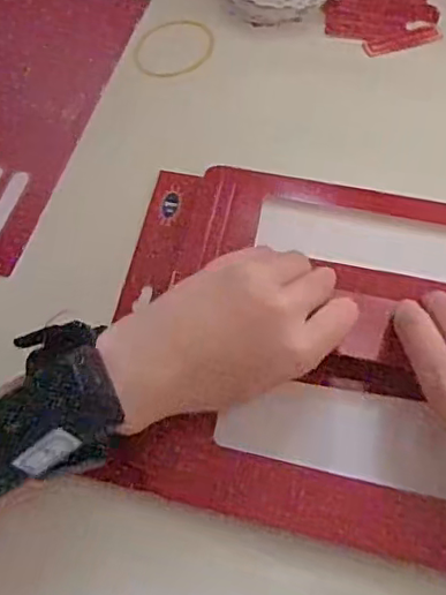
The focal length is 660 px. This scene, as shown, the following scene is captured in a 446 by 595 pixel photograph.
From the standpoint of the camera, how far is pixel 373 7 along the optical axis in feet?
1.634

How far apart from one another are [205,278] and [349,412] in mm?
102

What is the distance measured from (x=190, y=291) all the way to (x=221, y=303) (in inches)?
0.62

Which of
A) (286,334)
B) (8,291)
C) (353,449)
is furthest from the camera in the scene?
(8,291)

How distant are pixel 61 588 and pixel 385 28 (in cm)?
42.5

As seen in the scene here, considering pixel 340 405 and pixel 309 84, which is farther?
pixel 309 84

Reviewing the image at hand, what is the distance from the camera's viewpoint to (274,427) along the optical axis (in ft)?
1.170

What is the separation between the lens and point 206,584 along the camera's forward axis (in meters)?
0.378

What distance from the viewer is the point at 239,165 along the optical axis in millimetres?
451

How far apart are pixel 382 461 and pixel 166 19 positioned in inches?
13.46

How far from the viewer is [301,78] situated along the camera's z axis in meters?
0.472

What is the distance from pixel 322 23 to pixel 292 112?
85 mm

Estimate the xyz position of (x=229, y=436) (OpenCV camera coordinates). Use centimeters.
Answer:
(0.3, 6.8, 35.5)

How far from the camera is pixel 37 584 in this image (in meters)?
0.355

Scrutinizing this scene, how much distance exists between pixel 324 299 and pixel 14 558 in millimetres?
200

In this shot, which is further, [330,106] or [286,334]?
[330,106]

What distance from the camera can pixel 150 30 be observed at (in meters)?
0.477

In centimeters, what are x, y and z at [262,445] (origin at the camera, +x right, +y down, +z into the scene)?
(1.9, 7.3, 35.7)

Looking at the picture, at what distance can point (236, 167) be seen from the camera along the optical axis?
430mm

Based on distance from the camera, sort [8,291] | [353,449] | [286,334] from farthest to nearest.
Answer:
1. [8,291]
2. [353,449]
3. [286,334]

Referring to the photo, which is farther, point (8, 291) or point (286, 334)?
point (8, 291)

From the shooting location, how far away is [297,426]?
356mm

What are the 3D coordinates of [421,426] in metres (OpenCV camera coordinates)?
(0.096, 0.060, 0.345)
